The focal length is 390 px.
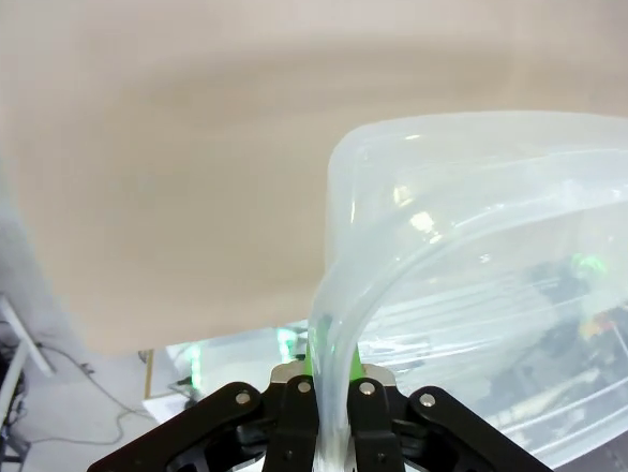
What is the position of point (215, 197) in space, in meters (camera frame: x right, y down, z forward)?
(-0.090, -0.035, 0.348)

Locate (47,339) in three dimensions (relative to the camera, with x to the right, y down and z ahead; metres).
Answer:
(-1.220, 0.464, 1.442)

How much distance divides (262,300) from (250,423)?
32.6 cm

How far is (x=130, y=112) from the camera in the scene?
11.44 inches

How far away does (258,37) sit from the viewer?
11.21 inches

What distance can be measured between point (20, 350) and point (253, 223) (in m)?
1.692

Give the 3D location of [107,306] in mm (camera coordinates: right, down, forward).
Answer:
(-226, 76, 380)

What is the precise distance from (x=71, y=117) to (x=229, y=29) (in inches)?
6.07

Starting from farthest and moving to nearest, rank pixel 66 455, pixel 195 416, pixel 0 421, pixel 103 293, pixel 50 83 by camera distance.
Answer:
pixel 66 455 → pixel 0 421 → pixel 103 293 → pixel 50 83 → pixel 195 416

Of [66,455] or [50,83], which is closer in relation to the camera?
[50,83]

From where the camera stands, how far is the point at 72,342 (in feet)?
4.860

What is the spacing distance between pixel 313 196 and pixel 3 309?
1689mm

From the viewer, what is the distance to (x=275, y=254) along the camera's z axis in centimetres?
39.3

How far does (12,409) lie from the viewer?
4.095 feet

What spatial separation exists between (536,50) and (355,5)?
206 mm

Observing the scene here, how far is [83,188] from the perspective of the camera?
0.312 m

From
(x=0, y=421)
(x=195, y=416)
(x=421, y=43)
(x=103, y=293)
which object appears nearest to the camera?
(x=195, y=416)

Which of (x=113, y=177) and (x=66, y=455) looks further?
(x=66, y=455)

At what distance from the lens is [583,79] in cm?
35.9

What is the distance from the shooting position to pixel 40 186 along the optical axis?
0.978 ft

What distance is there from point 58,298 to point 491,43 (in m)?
0.525

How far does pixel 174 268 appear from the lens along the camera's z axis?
37.6 cm
